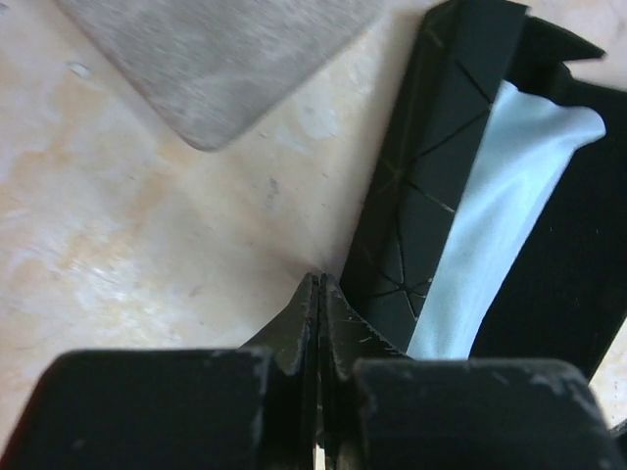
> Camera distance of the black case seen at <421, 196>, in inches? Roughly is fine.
5 inches.
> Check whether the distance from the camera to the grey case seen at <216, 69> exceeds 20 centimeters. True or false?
False.
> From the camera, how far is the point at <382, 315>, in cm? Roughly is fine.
14 centimeters.
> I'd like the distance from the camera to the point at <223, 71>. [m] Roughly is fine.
0.09 meters.
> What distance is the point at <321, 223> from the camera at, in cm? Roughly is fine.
15 centimeters.
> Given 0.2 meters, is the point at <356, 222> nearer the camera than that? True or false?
True.
